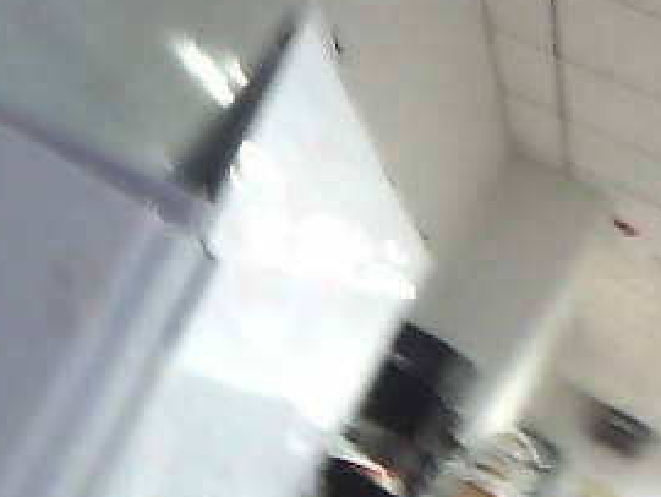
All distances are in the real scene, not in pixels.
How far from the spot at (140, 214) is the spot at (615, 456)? ~443cm
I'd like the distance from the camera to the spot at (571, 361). ~508cm
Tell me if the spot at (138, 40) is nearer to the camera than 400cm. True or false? True
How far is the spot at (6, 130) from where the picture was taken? ~93cm
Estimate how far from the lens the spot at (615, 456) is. ~498cm
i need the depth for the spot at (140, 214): ~89cm
